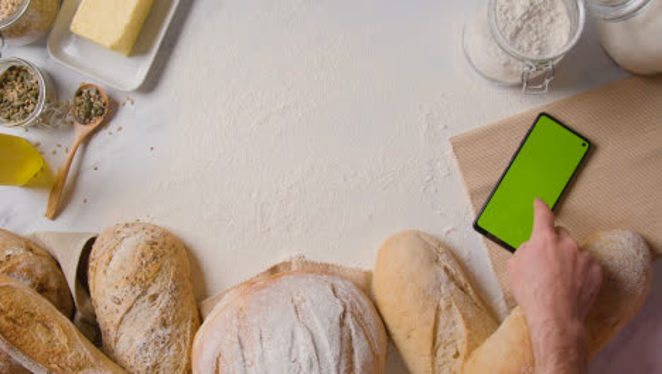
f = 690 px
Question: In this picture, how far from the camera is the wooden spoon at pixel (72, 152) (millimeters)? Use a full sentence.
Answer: In camera coordinates, the wooden spoon at pixel (72, 152) has a depth of 817 millimeters.

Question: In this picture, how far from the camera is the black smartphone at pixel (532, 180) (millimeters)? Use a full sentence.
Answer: In camera coordinates, the black smartphone at pixel (532, 180) has a depth of 764 millimeters.

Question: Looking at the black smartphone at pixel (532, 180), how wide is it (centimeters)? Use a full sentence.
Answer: To grasp the black smartphone at pixel (532, 180), the gripper must open about 6.8 centimeters.

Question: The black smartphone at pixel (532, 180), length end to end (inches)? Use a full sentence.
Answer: In real life, the black smartphone at pixel (532, 180) is about 5.9 inches long.

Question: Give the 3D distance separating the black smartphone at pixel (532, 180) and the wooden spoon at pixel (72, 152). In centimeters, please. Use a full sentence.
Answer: The black smartphone at pixel (532, 180) and the wooden spoon at pixel (72, 152) are 53.2 centimeters apart.

